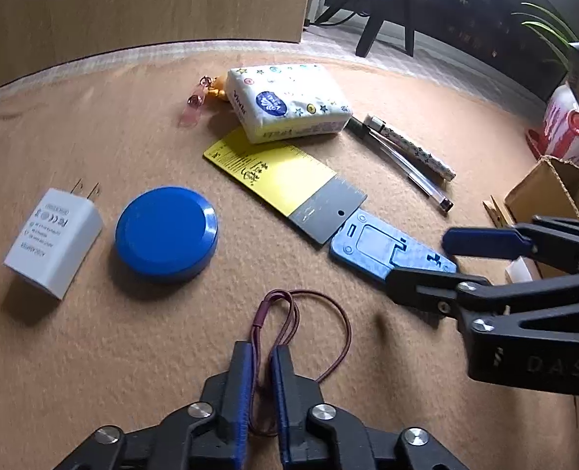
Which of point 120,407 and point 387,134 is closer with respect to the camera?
point 120,407

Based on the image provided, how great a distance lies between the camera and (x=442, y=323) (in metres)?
0.151

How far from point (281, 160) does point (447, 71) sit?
0.442 metres

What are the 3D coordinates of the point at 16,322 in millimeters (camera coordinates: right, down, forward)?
(-135, 39, 99)

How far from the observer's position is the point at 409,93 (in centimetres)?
29.6

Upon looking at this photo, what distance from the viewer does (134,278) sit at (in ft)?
0.418

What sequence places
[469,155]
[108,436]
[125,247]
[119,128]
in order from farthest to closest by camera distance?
[469,155]
[119,128]
[125,247]
[108,436]

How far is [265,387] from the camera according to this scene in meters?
0.115

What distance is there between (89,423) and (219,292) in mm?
86

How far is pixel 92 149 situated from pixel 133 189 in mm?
54

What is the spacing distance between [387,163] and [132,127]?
182 mm

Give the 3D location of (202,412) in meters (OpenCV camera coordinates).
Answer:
(-0.023, 0.047, 0.068)

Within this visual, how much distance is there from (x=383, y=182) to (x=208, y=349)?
0.153 m

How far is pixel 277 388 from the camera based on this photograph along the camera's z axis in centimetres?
8.8

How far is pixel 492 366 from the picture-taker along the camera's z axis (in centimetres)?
7.2

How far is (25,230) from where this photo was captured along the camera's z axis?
0.338ft

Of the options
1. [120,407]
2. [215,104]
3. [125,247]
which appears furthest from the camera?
[215,104]

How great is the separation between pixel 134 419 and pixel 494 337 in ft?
0.446

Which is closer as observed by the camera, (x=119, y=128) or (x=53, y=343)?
(x=53, y=343)

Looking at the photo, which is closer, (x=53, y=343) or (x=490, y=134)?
(x=53, y=343)

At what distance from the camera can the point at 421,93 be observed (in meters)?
0.308

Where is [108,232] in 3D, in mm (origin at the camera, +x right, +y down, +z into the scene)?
(-93, -4, 137)

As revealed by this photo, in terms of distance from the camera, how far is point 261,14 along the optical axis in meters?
0.276
